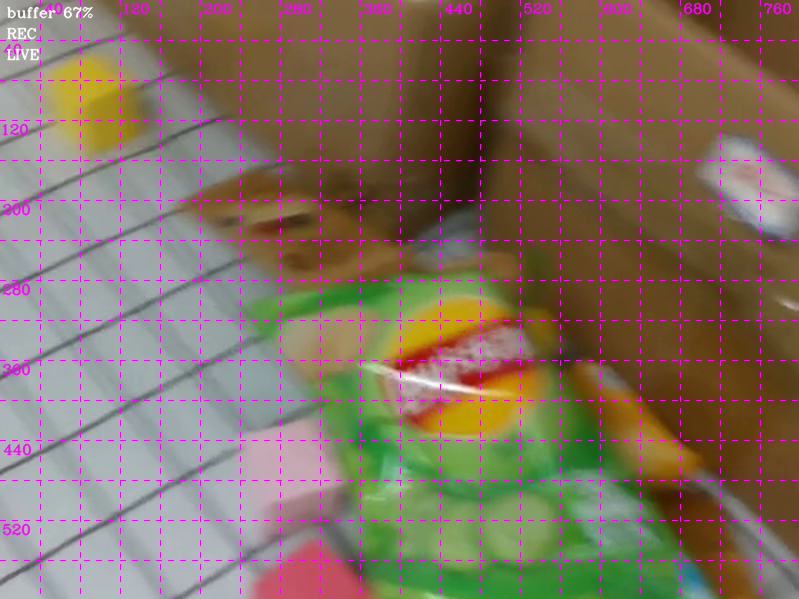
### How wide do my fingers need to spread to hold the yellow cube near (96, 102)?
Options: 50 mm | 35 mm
50 mm

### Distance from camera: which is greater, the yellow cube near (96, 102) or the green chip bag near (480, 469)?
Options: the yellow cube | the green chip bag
the yellow cube

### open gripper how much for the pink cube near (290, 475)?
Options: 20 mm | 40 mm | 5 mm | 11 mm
40 mm

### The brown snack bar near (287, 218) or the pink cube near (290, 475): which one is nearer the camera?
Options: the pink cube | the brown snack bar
the pink cube

